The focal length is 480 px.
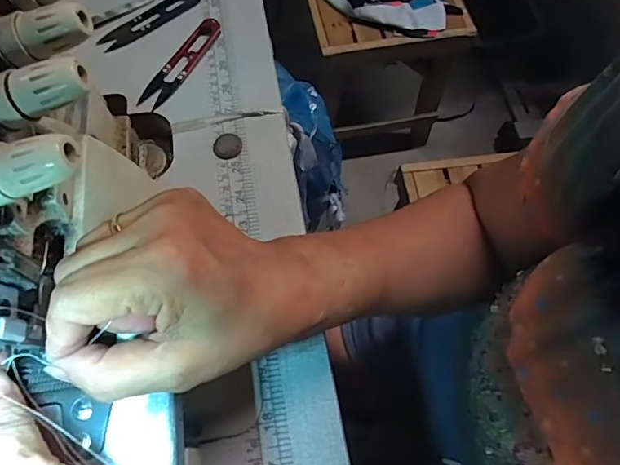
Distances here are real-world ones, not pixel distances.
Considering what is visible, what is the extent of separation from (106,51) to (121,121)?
9.1cm

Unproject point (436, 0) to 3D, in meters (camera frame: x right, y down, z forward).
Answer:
(0.237, -0.434, 0.869)

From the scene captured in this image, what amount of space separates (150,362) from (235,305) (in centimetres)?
3.8

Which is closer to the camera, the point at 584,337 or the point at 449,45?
the point at 584,337

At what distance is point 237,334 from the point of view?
7.82 inches

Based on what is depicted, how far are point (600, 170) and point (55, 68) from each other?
0.242 m

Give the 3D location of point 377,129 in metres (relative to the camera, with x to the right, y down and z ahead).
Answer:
(0.160, -0.249, 1.138)

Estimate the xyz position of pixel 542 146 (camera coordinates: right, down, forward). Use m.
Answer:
(0.125, -0.047, 0.261)

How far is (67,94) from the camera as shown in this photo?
7.01 inches

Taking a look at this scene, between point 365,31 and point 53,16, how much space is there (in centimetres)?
75.6

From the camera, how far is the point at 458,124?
51.83 inches

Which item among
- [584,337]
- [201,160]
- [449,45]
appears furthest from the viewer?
[449,45]

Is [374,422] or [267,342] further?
[374,422]

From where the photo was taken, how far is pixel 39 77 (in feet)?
0.571

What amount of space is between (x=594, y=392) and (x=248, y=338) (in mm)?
152

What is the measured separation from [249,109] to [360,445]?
742 millimetres

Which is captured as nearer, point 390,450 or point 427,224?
point 427,224

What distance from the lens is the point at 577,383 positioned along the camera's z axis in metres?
0.227

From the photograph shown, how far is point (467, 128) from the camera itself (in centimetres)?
131.7

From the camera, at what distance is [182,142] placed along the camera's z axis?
370mm

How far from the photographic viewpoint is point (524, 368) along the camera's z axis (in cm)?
24.6

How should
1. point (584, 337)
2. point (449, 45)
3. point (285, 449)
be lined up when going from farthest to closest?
point (449, 45) → point (285, 449) → point (584, 337)

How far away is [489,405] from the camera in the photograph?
0.267 m
